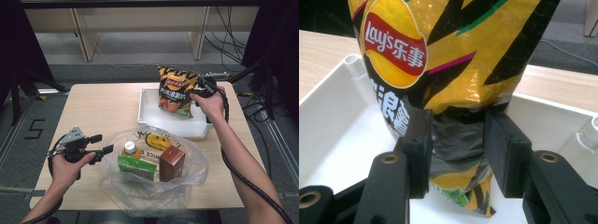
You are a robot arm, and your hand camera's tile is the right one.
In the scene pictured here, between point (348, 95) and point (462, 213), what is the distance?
203 mm

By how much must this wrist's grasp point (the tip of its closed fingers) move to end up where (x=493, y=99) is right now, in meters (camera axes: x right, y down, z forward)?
(0.014, -0.012, -0.029)

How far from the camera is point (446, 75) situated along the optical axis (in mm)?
88

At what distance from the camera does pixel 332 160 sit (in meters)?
0.26

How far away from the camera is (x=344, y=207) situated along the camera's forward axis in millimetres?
60

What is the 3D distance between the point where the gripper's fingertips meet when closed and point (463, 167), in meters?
0.04

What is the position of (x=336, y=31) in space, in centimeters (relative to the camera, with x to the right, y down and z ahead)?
(-74.9, -54.2, 132.4)

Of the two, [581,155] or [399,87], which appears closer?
[399,87]

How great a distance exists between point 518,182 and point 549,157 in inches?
0.59

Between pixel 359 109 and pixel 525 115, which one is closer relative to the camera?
pixel 525 115

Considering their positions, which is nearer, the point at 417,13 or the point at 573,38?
the point at 417,13

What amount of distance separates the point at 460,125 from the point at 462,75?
2.3cm

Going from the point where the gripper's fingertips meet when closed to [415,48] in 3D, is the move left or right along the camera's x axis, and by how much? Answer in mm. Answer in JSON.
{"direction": "left", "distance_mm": 20}

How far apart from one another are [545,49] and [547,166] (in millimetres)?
1442

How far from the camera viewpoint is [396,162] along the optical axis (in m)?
0.07

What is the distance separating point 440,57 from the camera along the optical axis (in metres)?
0.09

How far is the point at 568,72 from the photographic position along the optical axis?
31.0 centimetres

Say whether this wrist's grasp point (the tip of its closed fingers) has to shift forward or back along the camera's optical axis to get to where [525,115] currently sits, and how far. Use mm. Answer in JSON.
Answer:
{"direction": "forward", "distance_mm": 88}

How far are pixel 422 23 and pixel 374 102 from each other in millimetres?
237

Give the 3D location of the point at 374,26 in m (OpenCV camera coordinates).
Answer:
(-0.042, -0.048, 0.112)

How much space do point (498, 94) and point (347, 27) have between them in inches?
59.17

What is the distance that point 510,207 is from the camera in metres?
0.21

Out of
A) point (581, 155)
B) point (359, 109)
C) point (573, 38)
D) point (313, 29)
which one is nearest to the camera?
point (581, 155)

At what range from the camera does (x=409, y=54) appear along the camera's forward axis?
0.322ft

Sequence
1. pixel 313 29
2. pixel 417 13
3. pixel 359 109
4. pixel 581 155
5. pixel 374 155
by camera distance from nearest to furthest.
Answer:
pixel 417 13, pixel 581 155, pixel 374 155, pixel 359 109, pixel 313 29

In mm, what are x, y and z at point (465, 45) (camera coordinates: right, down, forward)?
(7, -25, 78)

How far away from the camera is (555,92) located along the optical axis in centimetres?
29.1
